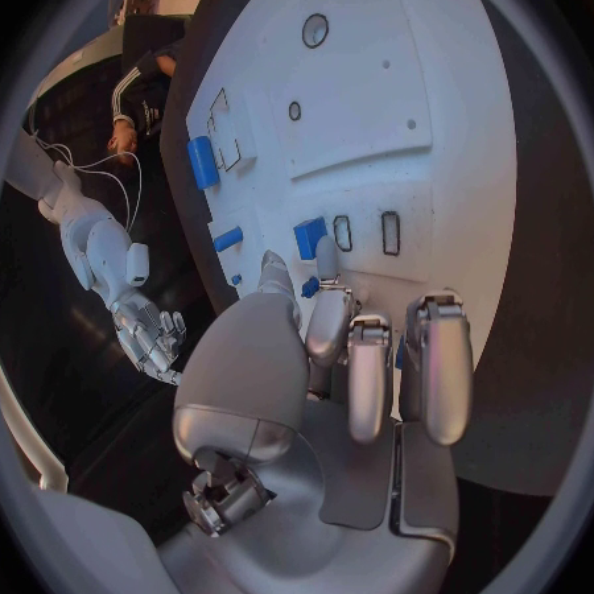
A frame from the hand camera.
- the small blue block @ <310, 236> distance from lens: 13.0 cm.
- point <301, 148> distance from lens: 12.0 cm.
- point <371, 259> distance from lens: 12.3 cm.
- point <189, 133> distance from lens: 22.6 cm.
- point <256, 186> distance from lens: 18.0 cm.
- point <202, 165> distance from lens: 19.5 cm.
